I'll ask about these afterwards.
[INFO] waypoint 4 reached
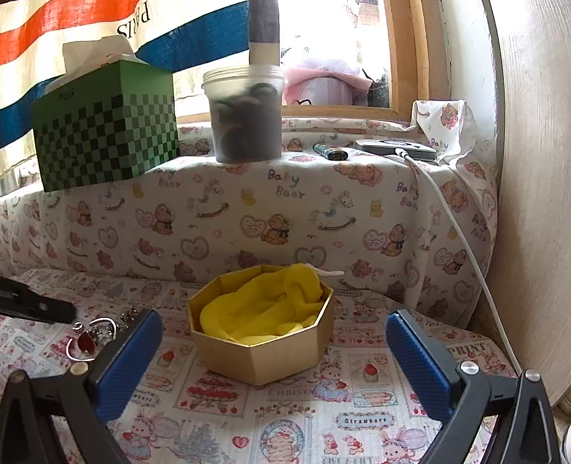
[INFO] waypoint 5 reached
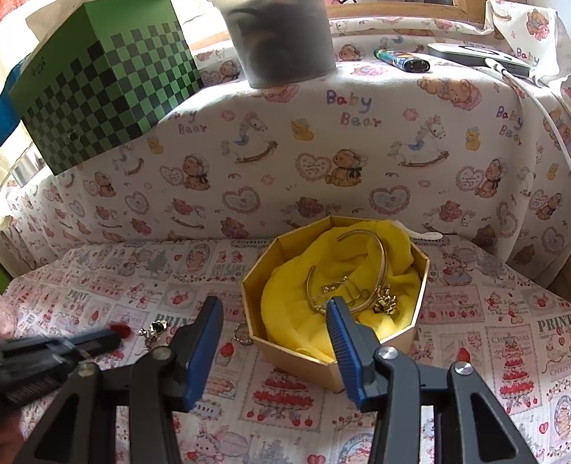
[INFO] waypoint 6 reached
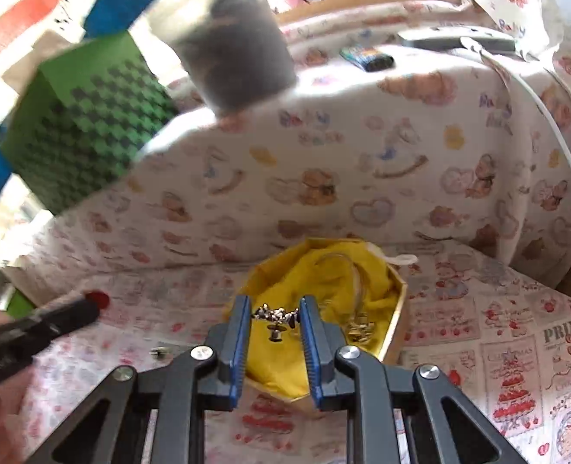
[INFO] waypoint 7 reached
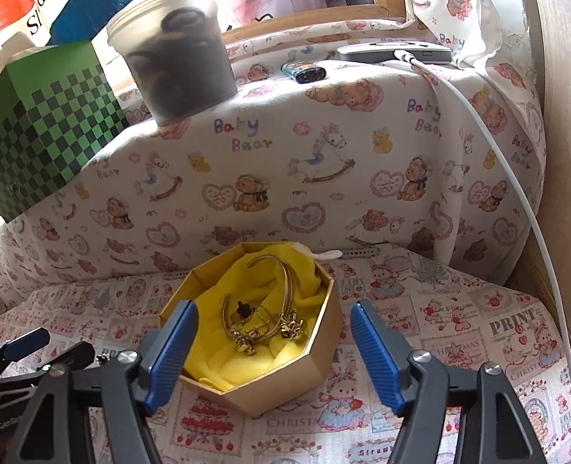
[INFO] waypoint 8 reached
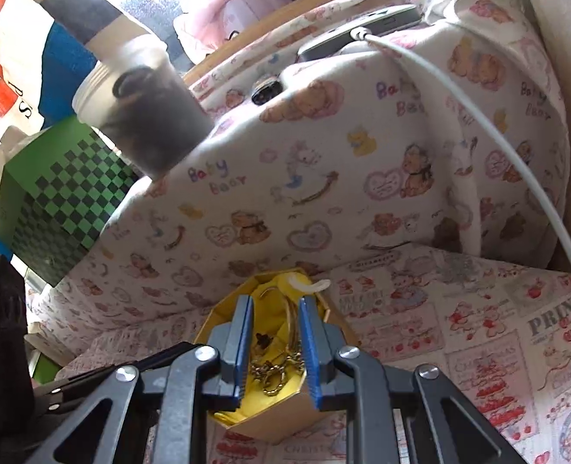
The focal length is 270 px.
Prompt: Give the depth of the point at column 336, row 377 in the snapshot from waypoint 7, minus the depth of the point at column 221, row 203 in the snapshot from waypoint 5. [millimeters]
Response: -100 mm

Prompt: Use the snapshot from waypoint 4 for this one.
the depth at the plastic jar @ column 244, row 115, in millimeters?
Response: 253 mm

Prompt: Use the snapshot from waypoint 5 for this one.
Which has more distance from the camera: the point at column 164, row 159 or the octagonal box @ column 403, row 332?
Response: the point at column 164, row 159

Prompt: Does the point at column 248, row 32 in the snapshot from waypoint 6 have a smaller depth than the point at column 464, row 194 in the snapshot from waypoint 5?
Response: yes

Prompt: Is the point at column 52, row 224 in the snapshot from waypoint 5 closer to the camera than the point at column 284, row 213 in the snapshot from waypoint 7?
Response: no

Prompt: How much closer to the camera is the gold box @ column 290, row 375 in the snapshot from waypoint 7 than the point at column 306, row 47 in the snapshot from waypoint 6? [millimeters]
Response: 82 mm

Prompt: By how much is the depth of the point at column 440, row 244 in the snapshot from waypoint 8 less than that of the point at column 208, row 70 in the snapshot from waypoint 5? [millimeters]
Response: 57 mm

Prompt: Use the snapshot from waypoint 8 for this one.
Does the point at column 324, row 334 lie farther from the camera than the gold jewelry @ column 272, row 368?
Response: no

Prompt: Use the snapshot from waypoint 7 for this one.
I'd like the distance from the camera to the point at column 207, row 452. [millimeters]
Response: 120 mm

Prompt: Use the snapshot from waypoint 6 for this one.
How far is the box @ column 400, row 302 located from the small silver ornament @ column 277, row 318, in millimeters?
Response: 68 mm

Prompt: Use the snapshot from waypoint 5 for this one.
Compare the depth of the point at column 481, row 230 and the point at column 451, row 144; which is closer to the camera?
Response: the point at column 451, row 144

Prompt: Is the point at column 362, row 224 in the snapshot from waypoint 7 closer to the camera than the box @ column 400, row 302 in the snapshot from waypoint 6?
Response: no

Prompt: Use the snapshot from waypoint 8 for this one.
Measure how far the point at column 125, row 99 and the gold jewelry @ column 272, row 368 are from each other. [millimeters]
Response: 218 mm

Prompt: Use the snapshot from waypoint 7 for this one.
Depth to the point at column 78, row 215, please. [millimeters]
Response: 218 mm

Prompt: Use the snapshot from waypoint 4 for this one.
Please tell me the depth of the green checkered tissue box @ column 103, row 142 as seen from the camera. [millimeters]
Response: 224 mm

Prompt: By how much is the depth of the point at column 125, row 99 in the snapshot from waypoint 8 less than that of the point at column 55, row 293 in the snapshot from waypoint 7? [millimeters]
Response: 136 mm

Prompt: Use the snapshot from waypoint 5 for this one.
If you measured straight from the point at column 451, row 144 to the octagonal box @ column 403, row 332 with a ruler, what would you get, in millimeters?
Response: 137 mm

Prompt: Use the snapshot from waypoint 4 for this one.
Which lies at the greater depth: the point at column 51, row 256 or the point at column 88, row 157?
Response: the point at column 51, row 256

